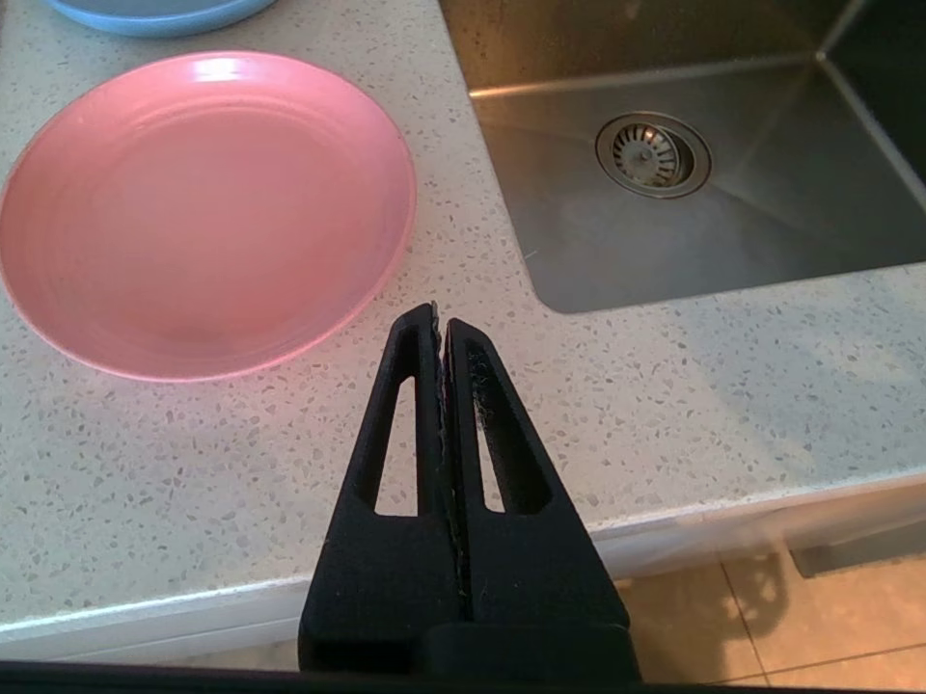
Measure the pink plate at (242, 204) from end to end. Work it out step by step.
Real span ≈ 19.4 cm
Edge pixels: (1, 276), (410, 156)
Span in pixels = sqrt((410 - 1)^2 + (276 - 156)^2) = 426 px
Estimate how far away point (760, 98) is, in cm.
66.2
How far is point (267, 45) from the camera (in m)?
0.38
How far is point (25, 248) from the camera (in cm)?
29.2
